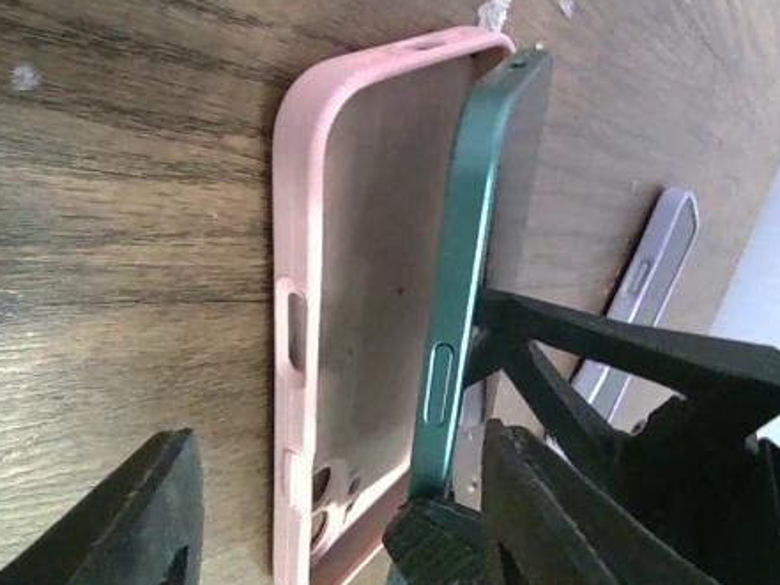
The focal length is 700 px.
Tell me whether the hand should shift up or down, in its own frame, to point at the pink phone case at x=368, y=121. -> Move up.
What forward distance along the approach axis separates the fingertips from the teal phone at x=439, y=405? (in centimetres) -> I'd say 2.6 cm.
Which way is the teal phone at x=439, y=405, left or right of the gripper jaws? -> right
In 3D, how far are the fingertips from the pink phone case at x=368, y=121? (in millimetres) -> 71 mm.
